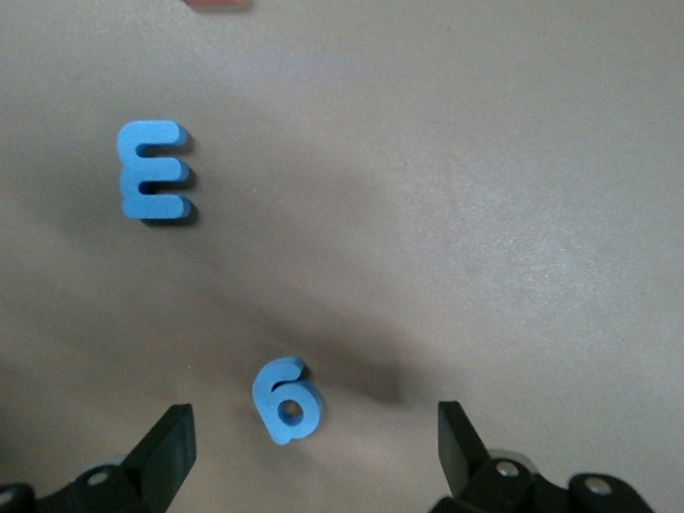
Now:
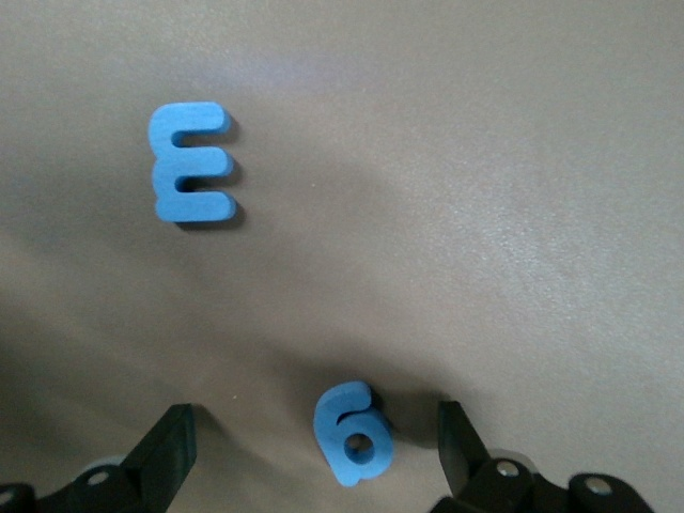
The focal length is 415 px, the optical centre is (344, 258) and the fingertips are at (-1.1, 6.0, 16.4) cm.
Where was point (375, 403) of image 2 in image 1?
[304, 374]
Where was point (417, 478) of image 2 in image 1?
[342, 439]
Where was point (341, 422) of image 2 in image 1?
[275, 389]
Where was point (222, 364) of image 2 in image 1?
[178, 339]
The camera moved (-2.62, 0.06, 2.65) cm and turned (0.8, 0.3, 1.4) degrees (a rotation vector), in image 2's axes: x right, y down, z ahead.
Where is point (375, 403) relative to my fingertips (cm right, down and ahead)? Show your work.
Match in image 1: (304, 374)
Lens distortion: small
Without the rotation = (304, 374) rotated by (-0.8, -0.3, -1.4) degrees = (305, 381)
Parallax in x = 305 − 375 = -70 px
Pixels from centre = 305 − 344 = -39 px
Depth = (focal length × move right − pixels from centre × move ahead) / parallax = (415 × (-2.62) − (-39) × 2.65) / (-70) = (-1087.3 − (-103.35)) / (-70) = -983.95 / (-70) = 14.1 cm
Right of the camera = (x − centre x) × depth / focal length = (375 − 344) × 14.1 / 415 = 1.1 cm
Down from the camera = (y − centre y) × depth / focal length = (403 − 258) × 14.1 / 415 = 4.9 cm
From the fingertips = (right, down, depth) − fingertips = (1.1, 4.9, 14.1) − (-1.1, 6.0, 16.4) = (2.2, -1.1, -2.3) cm
Between the fingers? maybe
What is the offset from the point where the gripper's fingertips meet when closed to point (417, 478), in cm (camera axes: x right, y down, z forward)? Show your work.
Match in image 1: (342, 439)
Lens distortion: small
Without the rotation = (342, 439) rotated by (-0.8, -0.3, -1.4) degrees = (344, 446)
Parallax in x = 344 − 417 = -73 px
Pixels from centre = 344 − 344 = 0 px
Depth = (focal length × move right − pixels from centre × move ahead) / parallax = (415 × (-2.62) − 0 × 2.65) / (-73) = (-1087.3 − 0) / (-73) = -1087.3 / (-73) = 14.9 cm
Right of the camera = (x − centre x) × depth / focal length = (417 − 344) × 14.9 / 415 = 2.6 cm
Down from the camera = (y − centre y) × depth / focal length = (478 − 258) × 14.9 / 415 = 7.9 cm
From the fingertips = (right, down, depth) − fingertips = (2.6, 7.9, 14.9) − (-1.1, 6.0, 16.4) = (3.7, 1.9, -1.5) cm
Between the fingers? no
